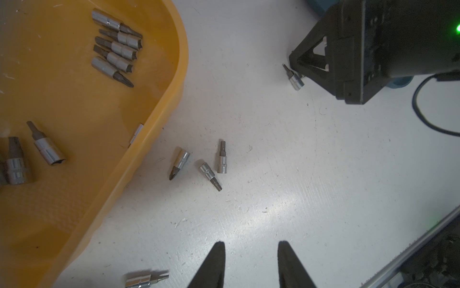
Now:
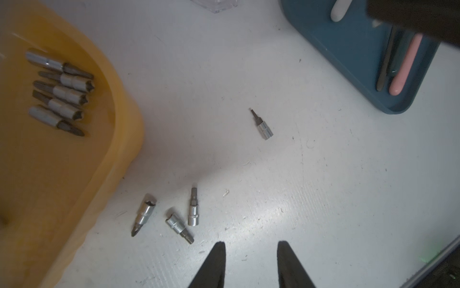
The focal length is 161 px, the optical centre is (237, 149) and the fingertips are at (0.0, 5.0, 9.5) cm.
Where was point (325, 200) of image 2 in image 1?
[335, 163]
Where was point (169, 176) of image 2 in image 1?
[201, 130]
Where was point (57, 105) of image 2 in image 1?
[114, 58]
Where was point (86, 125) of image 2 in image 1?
[133, 79]
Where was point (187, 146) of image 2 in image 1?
[217, 105]
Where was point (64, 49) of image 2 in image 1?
[120, 10]
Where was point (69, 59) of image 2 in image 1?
[124, 20]
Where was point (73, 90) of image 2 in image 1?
[127, 46]
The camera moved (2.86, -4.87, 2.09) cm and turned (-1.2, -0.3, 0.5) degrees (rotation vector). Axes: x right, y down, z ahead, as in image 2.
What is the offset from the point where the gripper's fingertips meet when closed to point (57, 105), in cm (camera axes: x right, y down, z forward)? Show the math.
Same point in image 1: (114, 58)
Lens distortion: small
Without the rotation = (114, 58) rotated by (1.2, 0.3, -0.5) degrees = (113, 55)
Parallax in x = 113 − 57 = 56 px
Pixels from centre = 113 − 237 = -124 px
Depth = (focal length × move right − pixels from centre × move ahead) ÷ parallax = (161 × 2.86 − (-124) × 2.09) ÷ 56 = (460.46 − (-259.16)) ÷ 56 = 719.62 ÷ 56 = 12.9 cm
Right of the camera ≈ -14.5 cm
Down from the camera ≈ -3.3 cm
From the fingertips = (right, down, depth) − fingertips = (-14.5, -3.3, 12.9) − (0.0, 5.0, 9.5) = (-14.5, -8.3, 3.4) cm
Would closing now pinch that exact spot? no
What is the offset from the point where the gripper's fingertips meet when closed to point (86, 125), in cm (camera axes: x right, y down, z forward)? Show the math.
Same point in image 1: (133, 79)
Lens distortion: small, but non-square pixels can throw off triangulation
Depth ≈ 14.2 cm
Right of the camera = (x − centre x) × depth ÷ focal length = (86 − 237) × 14.2 ÷ 161 = -13.3 cm
Down from the camera = (y − centre y) × depth ÷ focal length = (125 − 149) × 14.2 ÷ 161 = -2.1 cm
From the fingertips = (right, down, depth) − fingertips = (-13.3, -2.1, 14.2) − (0.0, 5.0, 9.5) = (-13.3, -7.1, 4.7) cm
Would closing now pinch that exact spot? no
